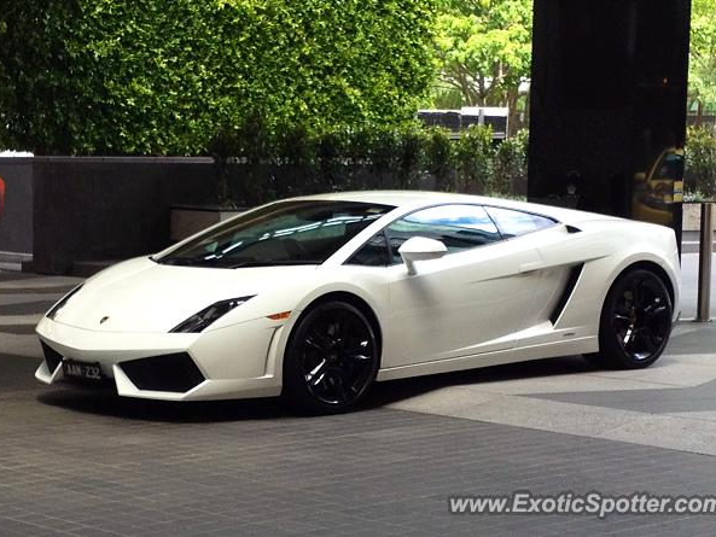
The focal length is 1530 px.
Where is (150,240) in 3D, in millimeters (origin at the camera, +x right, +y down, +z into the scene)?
(-2707, -362, 19993)

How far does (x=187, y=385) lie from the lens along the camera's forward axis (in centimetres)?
892

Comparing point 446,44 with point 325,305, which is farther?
point 446,44

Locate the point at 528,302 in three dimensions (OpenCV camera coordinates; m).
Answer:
(1.16, 0.23, 10.42)

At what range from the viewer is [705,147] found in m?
28.3

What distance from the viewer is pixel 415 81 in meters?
25.3

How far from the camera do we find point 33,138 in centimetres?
2025

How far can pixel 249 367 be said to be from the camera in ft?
29.5

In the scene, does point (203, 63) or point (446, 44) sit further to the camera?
point (446, 44)

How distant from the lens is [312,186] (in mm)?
20795

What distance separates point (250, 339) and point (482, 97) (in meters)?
44.6

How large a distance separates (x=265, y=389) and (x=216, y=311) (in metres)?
0.54

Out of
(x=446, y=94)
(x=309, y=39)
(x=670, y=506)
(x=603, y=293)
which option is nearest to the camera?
(x=670, y=506)

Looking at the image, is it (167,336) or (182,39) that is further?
(182,39)

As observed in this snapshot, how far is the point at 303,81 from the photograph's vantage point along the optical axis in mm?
23529

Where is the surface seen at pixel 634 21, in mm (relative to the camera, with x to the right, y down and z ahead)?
(2499, -2237, 13874)

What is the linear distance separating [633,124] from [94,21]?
9.22 metres

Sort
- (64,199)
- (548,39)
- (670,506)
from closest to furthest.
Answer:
(670,506), (548,39), (64,199)

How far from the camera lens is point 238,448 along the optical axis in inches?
326

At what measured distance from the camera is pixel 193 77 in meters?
21.9

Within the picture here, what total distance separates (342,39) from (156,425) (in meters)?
15.7

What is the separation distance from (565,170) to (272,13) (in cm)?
955

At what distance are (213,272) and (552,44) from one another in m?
5.95
